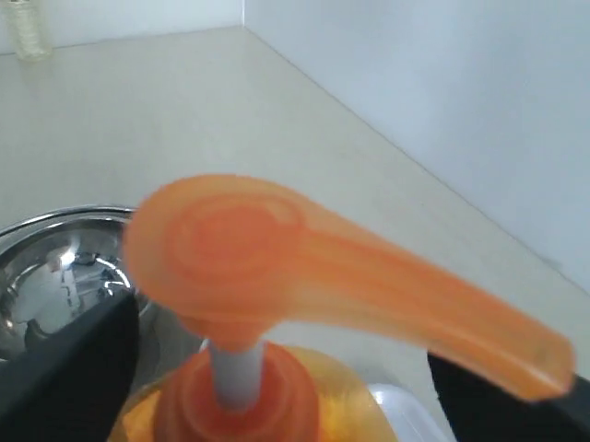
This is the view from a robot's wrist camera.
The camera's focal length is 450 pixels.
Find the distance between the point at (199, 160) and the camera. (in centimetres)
Roughly 62 cm from the viewpoint.

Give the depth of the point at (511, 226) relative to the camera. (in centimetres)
I'd estimate 53 cm.

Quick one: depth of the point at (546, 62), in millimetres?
Approximately 429 mm.

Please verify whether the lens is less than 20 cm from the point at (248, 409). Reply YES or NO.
YES

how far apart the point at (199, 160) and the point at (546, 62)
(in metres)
approx 0.42 m

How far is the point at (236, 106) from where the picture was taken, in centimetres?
The depth is 76 cm.

